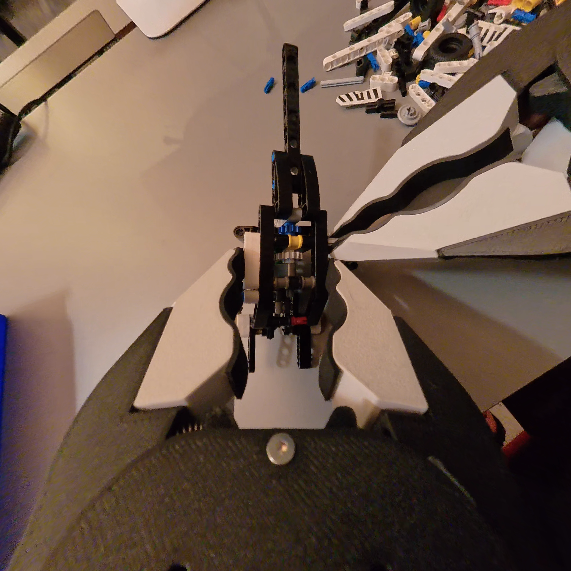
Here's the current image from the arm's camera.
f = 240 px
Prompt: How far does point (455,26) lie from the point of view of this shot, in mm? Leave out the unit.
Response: 200

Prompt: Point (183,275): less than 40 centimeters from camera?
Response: Yes.

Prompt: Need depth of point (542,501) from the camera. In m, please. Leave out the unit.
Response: 0.145

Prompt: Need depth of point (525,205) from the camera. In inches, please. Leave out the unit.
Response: 3.4

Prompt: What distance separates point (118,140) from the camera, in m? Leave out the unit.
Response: 0.285

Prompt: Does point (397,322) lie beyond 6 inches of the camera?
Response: No.

